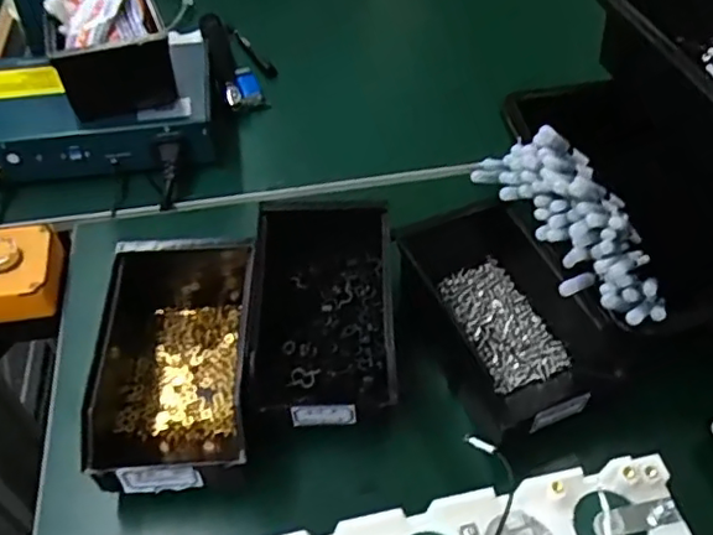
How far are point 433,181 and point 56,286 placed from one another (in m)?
0.34

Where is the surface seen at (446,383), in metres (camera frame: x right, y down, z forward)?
(0.068, 0.087, 0.524)

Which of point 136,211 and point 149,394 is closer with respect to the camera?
point 149,394

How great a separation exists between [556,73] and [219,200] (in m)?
0.66

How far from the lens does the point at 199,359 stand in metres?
0.54

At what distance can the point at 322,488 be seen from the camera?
474mm

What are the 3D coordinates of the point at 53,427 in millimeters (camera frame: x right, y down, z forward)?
(-211, 112, 494)

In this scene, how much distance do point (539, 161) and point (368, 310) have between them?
174 millimetres

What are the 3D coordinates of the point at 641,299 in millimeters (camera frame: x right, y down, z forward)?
(191, 21, 460)

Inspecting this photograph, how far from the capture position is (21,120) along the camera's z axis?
2.180 feet

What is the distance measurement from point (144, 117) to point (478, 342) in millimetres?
382

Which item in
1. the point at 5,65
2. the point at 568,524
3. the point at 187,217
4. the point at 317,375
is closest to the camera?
the point at 568,524

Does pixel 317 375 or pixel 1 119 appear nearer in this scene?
pixel 317 375

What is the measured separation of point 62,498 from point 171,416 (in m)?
0.09

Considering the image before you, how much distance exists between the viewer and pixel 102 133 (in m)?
0.66

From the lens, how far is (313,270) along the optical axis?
56.4 centimetres

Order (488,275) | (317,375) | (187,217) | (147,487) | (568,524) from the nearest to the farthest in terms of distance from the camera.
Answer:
(568,524) < (147,487) < (317,375) < (488,275) < (187,217)

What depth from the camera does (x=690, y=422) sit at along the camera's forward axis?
0.48 meters

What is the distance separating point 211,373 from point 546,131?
0.31m

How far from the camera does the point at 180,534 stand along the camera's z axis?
0.47 meters

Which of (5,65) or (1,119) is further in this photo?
(5,65)

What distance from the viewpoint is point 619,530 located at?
305 millimetres

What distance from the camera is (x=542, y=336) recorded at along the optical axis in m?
0.54
